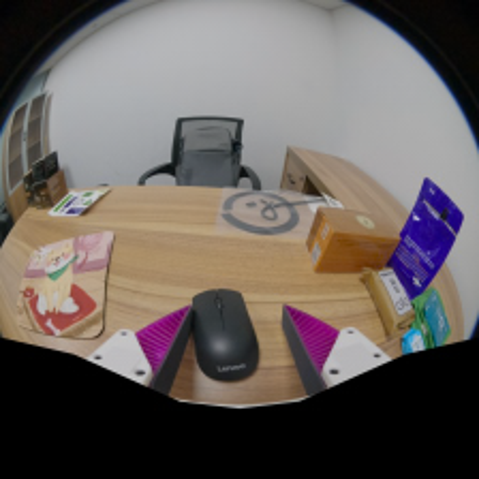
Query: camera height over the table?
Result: about 19.5 centimetres
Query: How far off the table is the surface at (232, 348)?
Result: about 4.4 centimetres
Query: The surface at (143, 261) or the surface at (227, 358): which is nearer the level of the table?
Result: the surface at (143, 261)
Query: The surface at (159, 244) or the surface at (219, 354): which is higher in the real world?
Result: the surface at (219, 354)
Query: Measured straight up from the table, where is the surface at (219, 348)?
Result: about 4.3 centimetres
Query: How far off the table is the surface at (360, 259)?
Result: about 3.1 centimetres
